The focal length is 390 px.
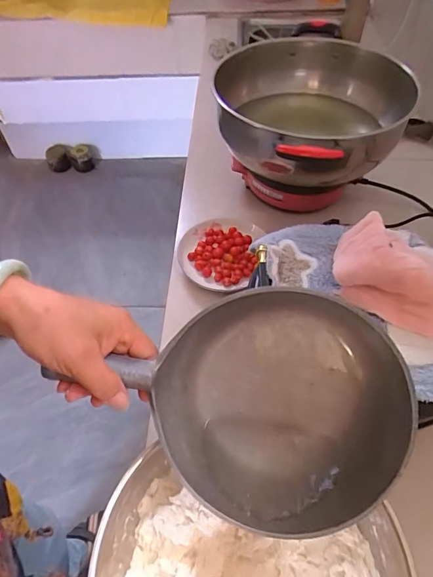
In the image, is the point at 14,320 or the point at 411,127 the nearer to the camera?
the point at 14,320

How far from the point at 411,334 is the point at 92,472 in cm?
102.7

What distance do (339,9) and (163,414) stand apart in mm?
1583

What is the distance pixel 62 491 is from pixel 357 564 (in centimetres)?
95.0

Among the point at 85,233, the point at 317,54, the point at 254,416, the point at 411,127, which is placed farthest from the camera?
the point at 85,233

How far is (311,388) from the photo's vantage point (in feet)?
1.26

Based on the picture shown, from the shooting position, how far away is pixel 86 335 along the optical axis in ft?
0.99

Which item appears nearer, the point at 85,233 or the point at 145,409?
the point at 145,409

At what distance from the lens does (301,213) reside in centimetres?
79.0

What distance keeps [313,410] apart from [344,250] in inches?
8.53

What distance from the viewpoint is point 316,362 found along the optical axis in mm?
381

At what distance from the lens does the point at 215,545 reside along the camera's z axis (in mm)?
433

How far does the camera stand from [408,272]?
0.45 meters

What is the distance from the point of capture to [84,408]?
124.4cm

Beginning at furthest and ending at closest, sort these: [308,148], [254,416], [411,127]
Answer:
1. [411,127]
2. [308,148]
3. [254,416]

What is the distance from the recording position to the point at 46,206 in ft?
6.22

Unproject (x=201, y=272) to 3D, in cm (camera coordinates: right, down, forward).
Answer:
(-2.6, -2.8, 69.0)

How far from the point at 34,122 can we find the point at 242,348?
1908mm

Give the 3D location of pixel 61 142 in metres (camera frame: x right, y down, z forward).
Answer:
(-0.743, -0.699, 1.876)

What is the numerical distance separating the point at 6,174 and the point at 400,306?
2.05 metres

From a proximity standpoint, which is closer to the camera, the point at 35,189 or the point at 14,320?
the point at 14,320

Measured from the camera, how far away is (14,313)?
299mm

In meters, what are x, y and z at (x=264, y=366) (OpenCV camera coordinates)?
(0.048, 0.079, 0.395)
